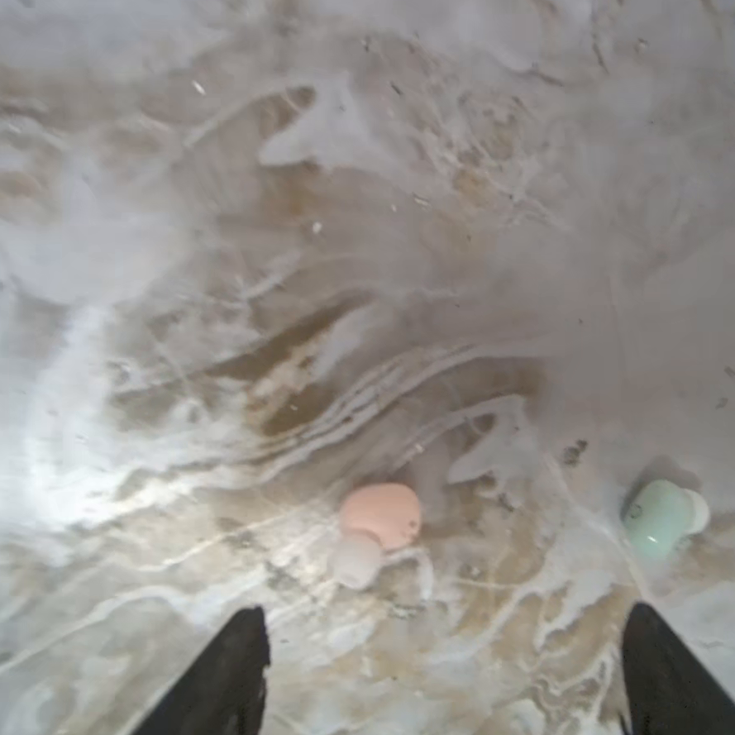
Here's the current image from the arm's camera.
Query: the spot where the mint earbud at pixel (662, 516) is: what camera-relative move (left/right, up/down, forward/back) gets the pink earbud at pixel (379, 512) there?
Result: right 3.2 inches; down 0.2 inches; forward 0.3 inches
Query: With the gripper camera view in mind, would the mint earbud at pixel (662, 516) be wider than 0.5 inches?
Result: yes
